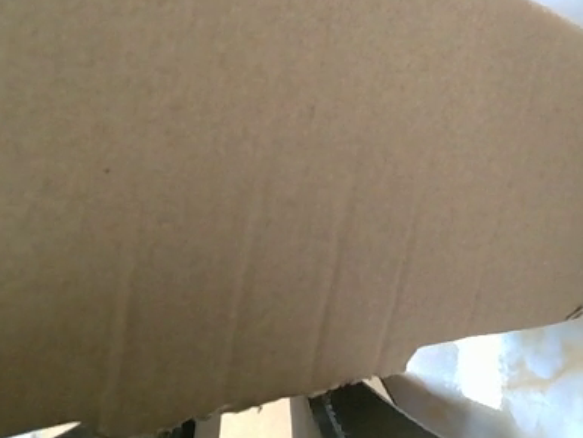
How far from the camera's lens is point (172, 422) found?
8.0cm

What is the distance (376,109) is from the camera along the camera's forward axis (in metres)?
0.08

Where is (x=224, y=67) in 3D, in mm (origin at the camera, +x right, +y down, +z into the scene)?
(-8, -17, 68)

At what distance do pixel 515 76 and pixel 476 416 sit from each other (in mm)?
101

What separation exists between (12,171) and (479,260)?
83 millimetres

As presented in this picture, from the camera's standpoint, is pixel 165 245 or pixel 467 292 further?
pixel 467 292

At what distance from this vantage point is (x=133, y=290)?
0.244 ft

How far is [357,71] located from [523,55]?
0.04 metres

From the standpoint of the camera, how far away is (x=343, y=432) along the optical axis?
7.9 cm

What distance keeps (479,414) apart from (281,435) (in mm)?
87

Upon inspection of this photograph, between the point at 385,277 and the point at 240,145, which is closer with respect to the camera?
the point at 240,145

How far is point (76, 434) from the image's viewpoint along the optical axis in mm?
75

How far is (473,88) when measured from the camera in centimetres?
9.4

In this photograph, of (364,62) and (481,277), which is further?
(481,277)

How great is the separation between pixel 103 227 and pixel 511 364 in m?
0.12

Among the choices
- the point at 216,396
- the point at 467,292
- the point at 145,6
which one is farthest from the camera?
the point at 467,292

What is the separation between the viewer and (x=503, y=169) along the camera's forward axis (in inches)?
4.23

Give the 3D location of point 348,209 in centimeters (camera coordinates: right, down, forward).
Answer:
(0.9, -0.1, 9.1)

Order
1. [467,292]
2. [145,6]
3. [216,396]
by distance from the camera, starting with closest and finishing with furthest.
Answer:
[145,6]
[216,396]
[467,292]

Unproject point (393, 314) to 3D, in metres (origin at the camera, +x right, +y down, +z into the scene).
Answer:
(0.017, 0.016, 0.100)

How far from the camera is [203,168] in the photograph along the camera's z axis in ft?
0.24

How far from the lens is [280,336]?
86 mm
